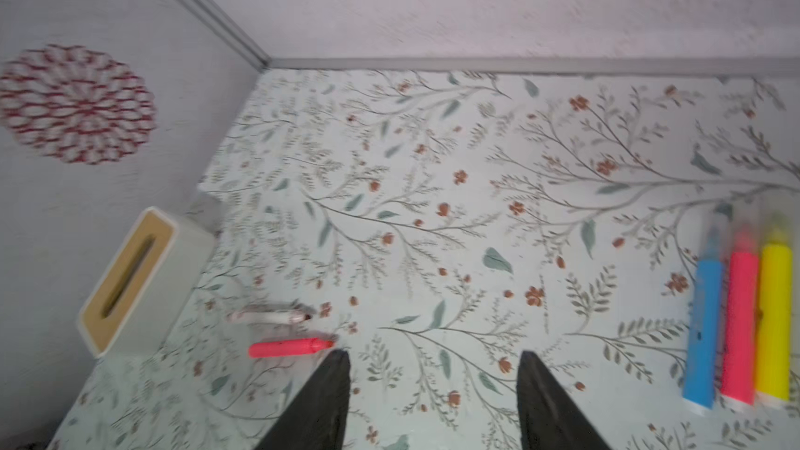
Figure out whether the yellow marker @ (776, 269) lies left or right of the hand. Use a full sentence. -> In this image, the yellow marker @ (776, 269) sits on the gripper's right.
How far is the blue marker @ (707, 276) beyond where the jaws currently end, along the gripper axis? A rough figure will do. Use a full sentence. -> Moving straight along its axis, the tool tip reaches the level of the blue marker @ (707, 276) after 112 mm.
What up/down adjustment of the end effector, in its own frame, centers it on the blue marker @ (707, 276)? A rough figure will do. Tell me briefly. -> You'd move 67 mm down.
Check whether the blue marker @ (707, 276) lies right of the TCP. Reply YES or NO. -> YES
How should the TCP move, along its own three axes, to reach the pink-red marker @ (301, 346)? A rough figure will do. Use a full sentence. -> Move the gripper 143 mm left, 211 mm down and 175 mm forward.
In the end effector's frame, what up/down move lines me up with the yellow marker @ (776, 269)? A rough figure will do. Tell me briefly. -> The gripper should go 54 mm down.
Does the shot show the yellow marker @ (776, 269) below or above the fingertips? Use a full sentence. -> The yellow marker @ (776, 269) appears above the fingertips in the shot.
